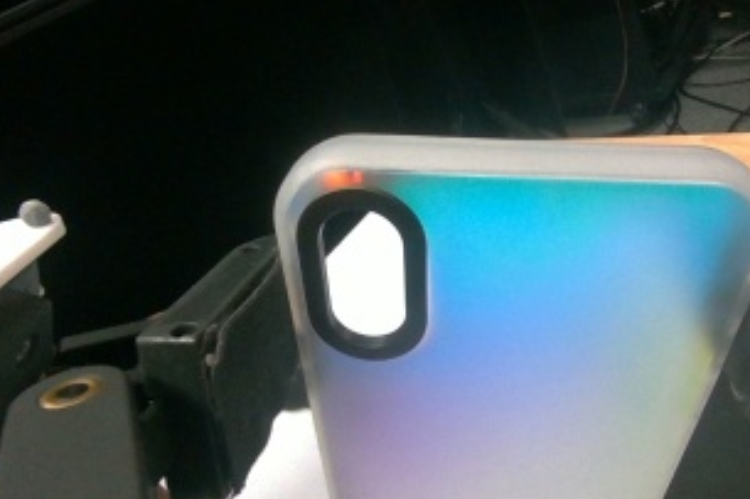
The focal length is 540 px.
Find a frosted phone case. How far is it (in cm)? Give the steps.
Location: (505, 424)
Edges: (298, 333), (734, 333)
Size in pixels = 734 − 298 = 436 px
Physical size ≈ 6.7 cm
Depth = focal length × physical size ÷ size in pixels = 540 × 6.7 ÷ 436 = 8.3 cm
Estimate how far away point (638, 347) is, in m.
0.082
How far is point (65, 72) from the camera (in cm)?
88.5
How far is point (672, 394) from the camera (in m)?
0.087
